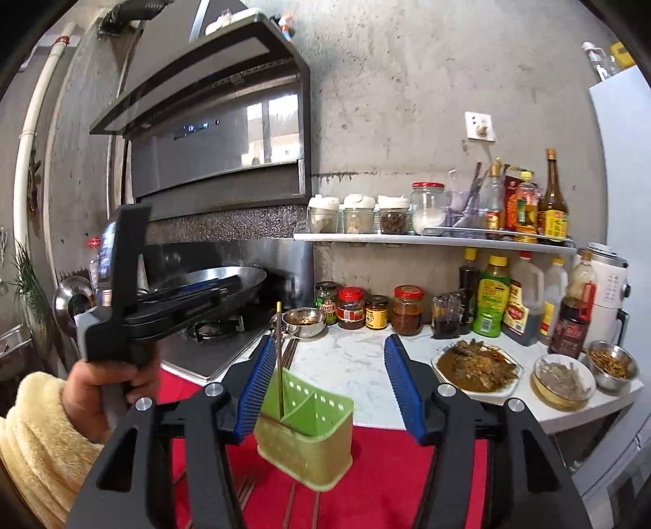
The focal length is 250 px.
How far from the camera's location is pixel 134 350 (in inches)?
5.38

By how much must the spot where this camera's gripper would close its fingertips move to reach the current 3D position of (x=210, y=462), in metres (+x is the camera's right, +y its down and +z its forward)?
(-0.032, 0.012, -0.082)

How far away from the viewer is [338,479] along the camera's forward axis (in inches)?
10.67

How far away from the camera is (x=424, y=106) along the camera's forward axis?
56.1 cm

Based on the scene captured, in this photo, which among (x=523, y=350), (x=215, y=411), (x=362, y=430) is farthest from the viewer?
(x=523, y=350)

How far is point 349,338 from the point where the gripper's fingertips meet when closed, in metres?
0.575

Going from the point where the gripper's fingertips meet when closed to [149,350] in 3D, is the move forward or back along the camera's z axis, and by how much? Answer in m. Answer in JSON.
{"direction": "forward", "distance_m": 0.025}

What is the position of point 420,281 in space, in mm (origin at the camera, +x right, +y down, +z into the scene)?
(274, 9, 714)

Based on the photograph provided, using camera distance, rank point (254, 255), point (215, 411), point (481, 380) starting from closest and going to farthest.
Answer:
1. point (215, 411)
2. point (481, 380)
3. point (254, 255)

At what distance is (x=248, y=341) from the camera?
2.137 feet

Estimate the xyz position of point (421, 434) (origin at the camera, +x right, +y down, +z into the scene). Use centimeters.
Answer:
(3.0, 4.9, 6.5)

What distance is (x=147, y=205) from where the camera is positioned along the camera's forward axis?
14.8 cm

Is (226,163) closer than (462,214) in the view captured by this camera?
No

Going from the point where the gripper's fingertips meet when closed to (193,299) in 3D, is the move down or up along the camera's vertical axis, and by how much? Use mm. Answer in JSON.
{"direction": "up", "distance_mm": 21}

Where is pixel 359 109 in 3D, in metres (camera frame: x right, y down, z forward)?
(0.092, -0.498, 0.615)

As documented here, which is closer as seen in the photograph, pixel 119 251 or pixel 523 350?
pixel 119 251

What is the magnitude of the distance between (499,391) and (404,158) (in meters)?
0.630

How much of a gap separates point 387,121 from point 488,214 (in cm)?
38.3

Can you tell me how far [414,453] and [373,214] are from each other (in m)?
0.534

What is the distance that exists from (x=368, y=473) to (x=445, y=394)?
319mm

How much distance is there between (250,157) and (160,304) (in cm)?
67.7

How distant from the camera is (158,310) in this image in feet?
0.468

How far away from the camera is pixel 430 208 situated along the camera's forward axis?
561mm

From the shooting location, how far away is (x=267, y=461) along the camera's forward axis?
0.302m

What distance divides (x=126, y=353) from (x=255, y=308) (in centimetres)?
74.6

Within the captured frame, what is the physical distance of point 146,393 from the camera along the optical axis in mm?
153
